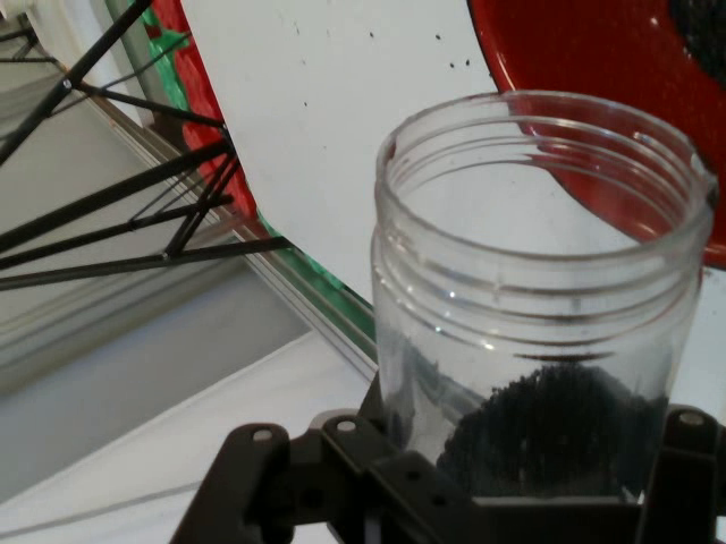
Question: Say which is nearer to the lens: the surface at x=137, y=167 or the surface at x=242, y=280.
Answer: The surface at x=242, y=280.

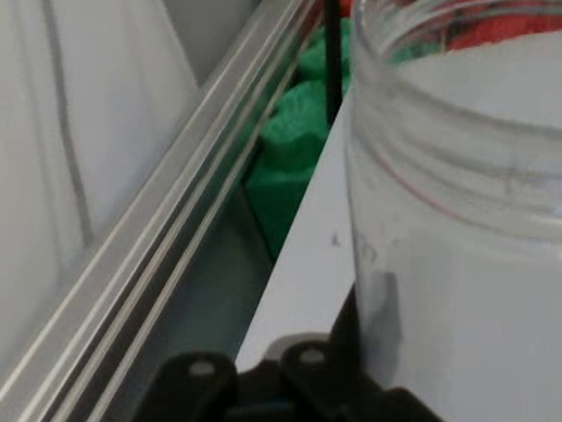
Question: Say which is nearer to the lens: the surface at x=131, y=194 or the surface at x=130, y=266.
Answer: The surface at x=130, y=266.

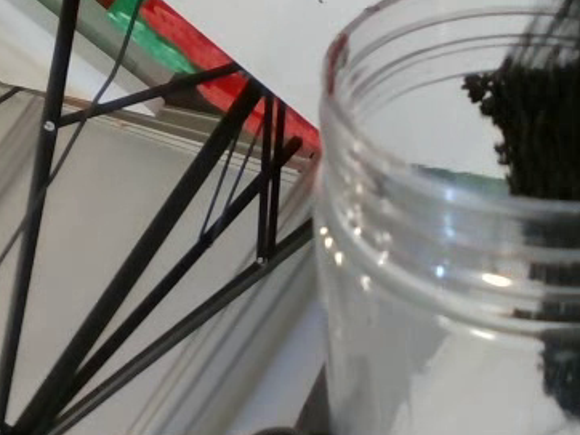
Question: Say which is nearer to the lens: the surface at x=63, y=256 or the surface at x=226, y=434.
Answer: The surface at x=226, y=434.

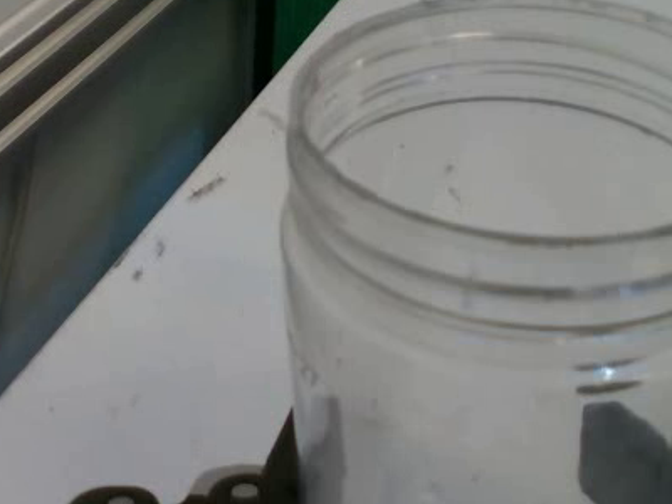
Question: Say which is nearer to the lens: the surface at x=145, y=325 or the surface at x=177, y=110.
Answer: The surface at x=145, y=325.

